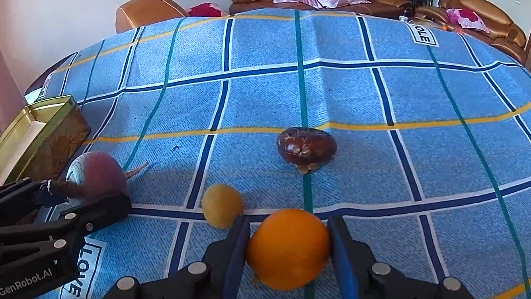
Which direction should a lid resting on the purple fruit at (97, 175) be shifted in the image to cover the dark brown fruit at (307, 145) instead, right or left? right
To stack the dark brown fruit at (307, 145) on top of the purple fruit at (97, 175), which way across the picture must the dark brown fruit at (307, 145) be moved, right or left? left
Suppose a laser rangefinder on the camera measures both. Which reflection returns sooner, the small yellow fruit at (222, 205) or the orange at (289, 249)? the orange
